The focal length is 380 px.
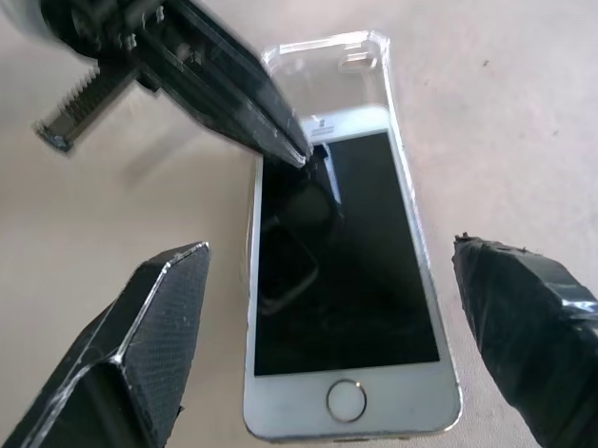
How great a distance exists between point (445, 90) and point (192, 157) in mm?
115

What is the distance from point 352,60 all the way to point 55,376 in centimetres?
17.0

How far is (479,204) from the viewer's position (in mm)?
137

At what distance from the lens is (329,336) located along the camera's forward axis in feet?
0.346

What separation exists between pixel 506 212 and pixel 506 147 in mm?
29

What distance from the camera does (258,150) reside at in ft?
0.441

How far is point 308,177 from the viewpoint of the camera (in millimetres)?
137

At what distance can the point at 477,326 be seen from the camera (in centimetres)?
8.4

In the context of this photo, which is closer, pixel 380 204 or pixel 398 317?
pixel 398 317

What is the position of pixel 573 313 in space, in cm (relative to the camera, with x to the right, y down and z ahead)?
(4.6, 1.5, 6.2)

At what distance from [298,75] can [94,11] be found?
89mm

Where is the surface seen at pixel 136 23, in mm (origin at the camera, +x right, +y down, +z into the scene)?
(-54, -67, 123)

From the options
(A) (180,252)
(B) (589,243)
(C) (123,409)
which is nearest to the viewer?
(C) (123,409)

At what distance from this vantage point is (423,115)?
15.8cm

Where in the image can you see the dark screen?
(343,274)

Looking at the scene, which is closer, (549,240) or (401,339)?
(401,339)

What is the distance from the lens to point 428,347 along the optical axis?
0.098 meters

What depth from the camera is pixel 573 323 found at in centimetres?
6.1
